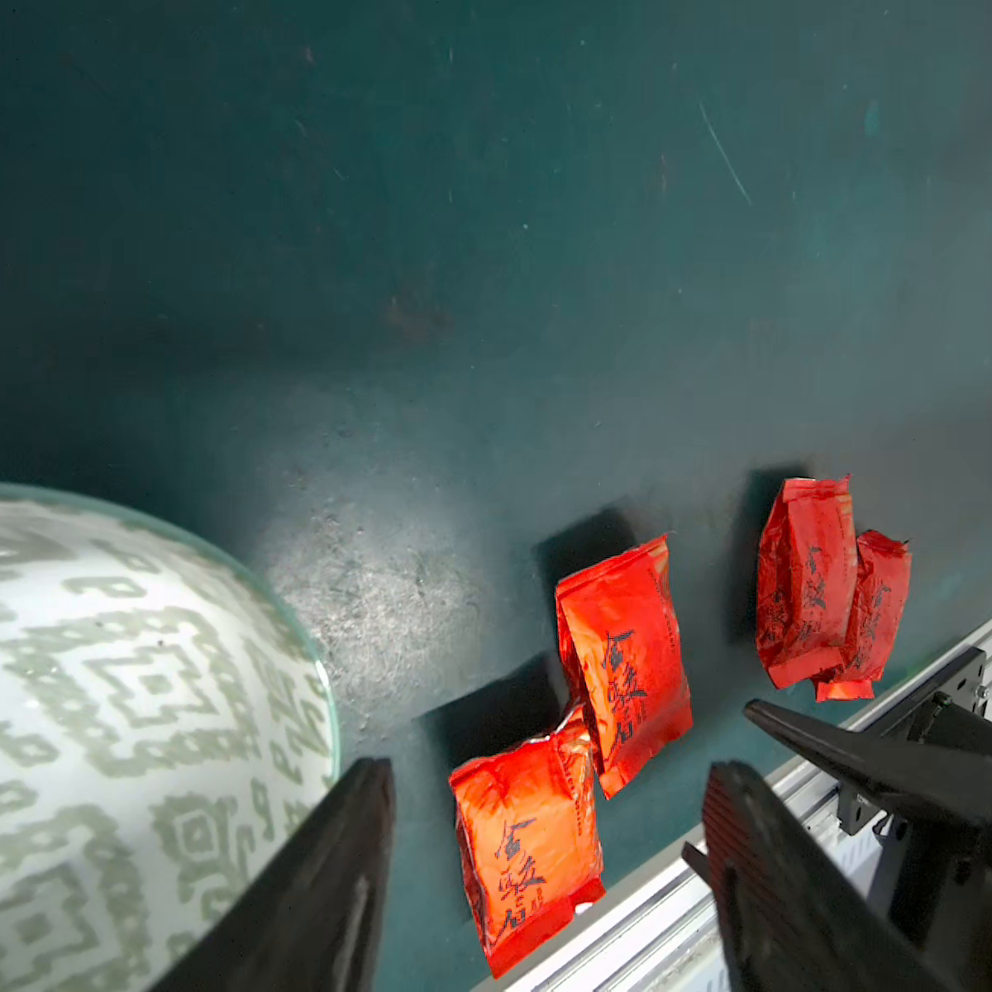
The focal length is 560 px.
the patterned bowl @ column 57, row 735 distance from fingertips: 120 mm
L/R of the red sachet @ column 613, row 601 w.r.t. gripper: Right
the red tea bag @ column 525, row 794 left/right from fingers: 10 mm left
forward TCP travel left to the red tea bag @ column 525, row 794: 65 mm
